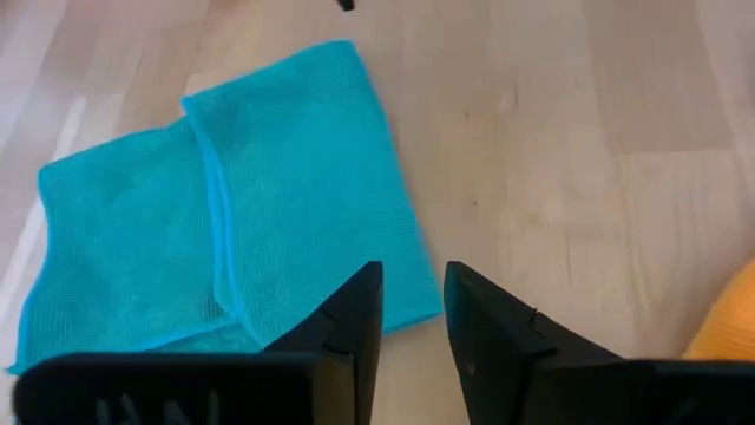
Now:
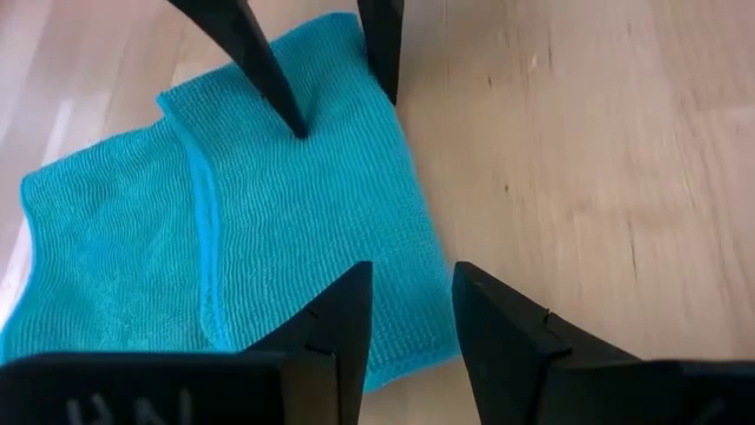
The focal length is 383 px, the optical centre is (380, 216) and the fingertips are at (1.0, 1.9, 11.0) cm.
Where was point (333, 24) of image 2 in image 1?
[336, 49]
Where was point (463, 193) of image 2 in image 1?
[440, 204]
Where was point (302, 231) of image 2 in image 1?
[308, 221]
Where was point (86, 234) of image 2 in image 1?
[103, 220]
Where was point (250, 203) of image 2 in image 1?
[260, 197]
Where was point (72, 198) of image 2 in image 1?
[89, 188]
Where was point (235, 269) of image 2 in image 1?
[247, 251]
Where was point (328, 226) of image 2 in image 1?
[332, 217]
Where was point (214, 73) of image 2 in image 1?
[233, 83]
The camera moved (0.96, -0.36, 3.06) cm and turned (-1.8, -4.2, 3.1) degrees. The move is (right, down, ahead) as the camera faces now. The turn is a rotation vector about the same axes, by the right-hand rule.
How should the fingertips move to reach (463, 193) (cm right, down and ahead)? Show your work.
Match in image 1: (440, 204)
Lens distortion: small
Without the rotation = (440, 204) rotated by (1.8, 4.2, -3.1) degrees = (468, 188)
Parallax in x = 468 − 463 = 5 px, too small to triangulate
Depth by eye ≈ 14.5 cm
Right of the camera = (x − centre x) × depth ÷ focal length = (463 − 380) × 14.5 ÷ 383 = 3.1 cm
Down from the camera = (y − centre y) × depth ÷ focal length = (193 − 216) × 14.5 ÷ 383 = -0.9 cm
From the fingertips = (right, down, depth) − fingertips = (3.1, -0.9, 14.5) − (1.0, 1.9, 11.0) = (2.1, -2.8, 3.5) cm
Between the fingers? no
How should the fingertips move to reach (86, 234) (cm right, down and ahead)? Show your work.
Match in image 1: (103, 220)
Lens distortion: small
Without the rotation = (103, 220) rotated by (1.8, 4.2, -3.1) degrees = (144, 222)
Parallax in x = 144 − 86 = 58 px
Pixels from centre = 144 − 380 = -236 px
Depth = (focal length × move right − pixels from centre × move ahead) ÷ parallax = (383 × 0.96 − (-236) × 3.06) ÷ 58 = (367.68 − (-722.16)) ÷ 58 = 1089.84 ÷ 58 = 18.8 cm
Right of the camera ≈ -14.6 cm
Down from the camera ≈ 0.9 cm
From the fingertips = (right, down, depth) − fingertips = (-14.6, 0.9, 18.8) − (1.0, 1.9, 11.0) = (-15.6, -1.0, 7.8) cm
Between the fingers? no
